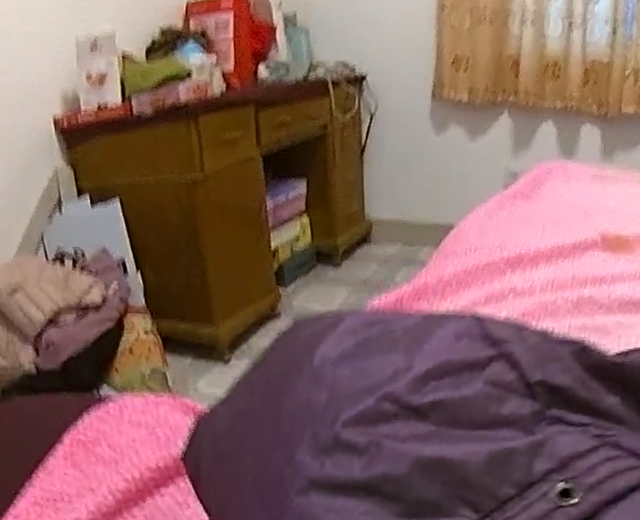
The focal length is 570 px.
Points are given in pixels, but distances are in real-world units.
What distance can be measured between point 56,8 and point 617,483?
192.4cm

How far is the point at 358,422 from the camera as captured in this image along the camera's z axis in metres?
0.19

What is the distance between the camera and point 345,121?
2.23 m

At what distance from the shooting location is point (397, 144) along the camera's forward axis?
2.40 m

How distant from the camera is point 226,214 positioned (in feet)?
5.39

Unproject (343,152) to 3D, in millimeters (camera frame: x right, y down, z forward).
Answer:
(81, -427, 2247)

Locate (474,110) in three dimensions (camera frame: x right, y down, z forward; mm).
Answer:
(592, -625, 2205)

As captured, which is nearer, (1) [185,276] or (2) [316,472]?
(2) [316,472]

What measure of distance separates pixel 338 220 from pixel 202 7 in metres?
1.02

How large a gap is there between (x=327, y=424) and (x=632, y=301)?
439mm

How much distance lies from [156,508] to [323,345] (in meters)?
0.16

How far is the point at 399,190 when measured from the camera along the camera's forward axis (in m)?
2.45

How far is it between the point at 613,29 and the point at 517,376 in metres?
2.08

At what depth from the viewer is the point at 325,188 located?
7.239ft

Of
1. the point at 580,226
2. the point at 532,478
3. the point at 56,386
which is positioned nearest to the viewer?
the point at 532,478

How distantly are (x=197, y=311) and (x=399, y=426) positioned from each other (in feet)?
5.08

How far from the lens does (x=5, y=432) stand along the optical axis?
16.01 inches

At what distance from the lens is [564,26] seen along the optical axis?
6.191 feet

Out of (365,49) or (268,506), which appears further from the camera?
(365,49)

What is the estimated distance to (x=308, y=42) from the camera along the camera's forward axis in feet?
7.89

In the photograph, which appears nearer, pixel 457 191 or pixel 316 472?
pixel 316 472

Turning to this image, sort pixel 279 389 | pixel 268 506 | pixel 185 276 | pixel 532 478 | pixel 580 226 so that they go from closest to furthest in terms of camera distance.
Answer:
pixel 532 478 → pixel 268 506 → pixel 279 389 → pixel 580 226 → pixel 185 276

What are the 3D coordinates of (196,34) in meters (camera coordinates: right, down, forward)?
(-0.476, -0.844, 1.976)
